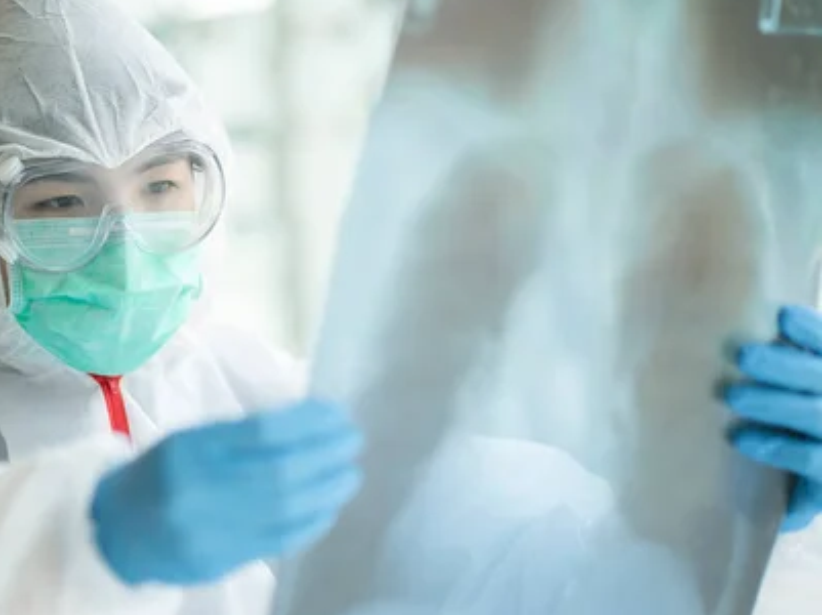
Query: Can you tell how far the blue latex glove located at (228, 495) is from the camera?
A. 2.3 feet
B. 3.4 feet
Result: B. 3.4 feet
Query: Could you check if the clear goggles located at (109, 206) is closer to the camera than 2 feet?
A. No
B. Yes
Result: A. No
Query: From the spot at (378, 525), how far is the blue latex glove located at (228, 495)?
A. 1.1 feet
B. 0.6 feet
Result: B. 0.6 feet
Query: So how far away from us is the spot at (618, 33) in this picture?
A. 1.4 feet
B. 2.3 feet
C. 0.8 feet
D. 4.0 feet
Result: D. 4.0 feet
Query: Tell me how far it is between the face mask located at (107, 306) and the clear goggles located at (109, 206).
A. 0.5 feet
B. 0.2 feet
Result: B. 0.2 feet
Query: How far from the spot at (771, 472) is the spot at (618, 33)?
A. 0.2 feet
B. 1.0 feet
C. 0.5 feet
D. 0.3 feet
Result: B. 1.0 feet
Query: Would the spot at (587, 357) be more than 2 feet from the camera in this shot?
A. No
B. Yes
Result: B. Yes
